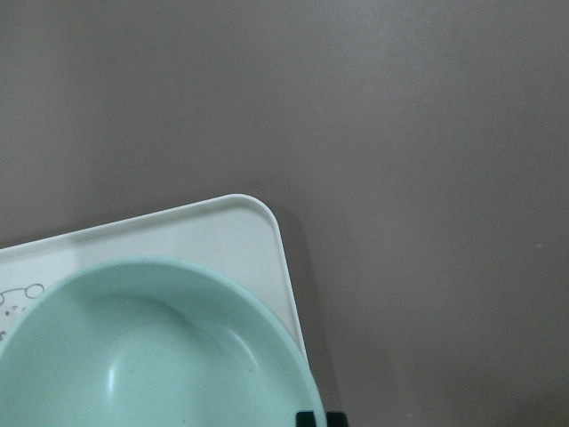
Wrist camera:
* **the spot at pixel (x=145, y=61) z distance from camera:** 352 mm.
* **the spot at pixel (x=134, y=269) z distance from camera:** 203 mm.
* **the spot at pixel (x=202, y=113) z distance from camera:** 342 mm.
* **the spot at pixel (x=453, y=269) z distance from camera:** 306 mm.
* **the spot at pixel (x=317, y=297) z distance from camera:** 322 mm.
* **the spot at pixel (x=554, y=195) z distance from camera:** 297 mm.
